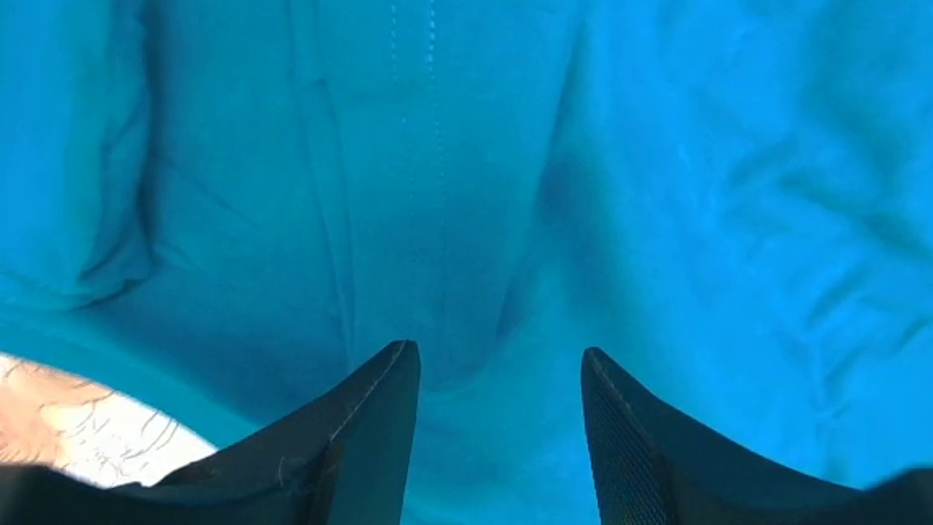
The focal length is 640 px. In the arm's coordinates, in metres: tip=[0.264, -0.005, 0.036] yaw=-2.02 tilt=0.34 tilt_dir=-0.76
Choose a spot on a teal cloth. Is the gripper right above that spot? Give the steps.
Teal cloth: at (702, 132)
Spot straight below the gripper: (486, 300)
Offset right in the picture ≈ 0.052 m
Offset up in the picture ≈ 0.044 m
Picture right, in the arm's axes = (cos(yaw), sin(yaw)) = (cos(-2.02), sin(-2.02)) = (-0.434, -0.901)
Picture up, in the arm's axes = (-sin(yaw), cos(yaw)) = (0.901, -0.434)
Move = offset right × picture right + offset up × picture up = 0.052 × (-0.434, -0.901) + 0.044 × (0.901, -0.434) = (0.017, -0.066) m
Target = tip + move = (0.264, -0.005) + (0.017, -0.066) = (0.281, -0.071) m
Distance to move = √(0.017² + (-0.066)²) = 0.068 m
Lined up (within 0.02 m)? 0.068 ≥ 0.02, so no
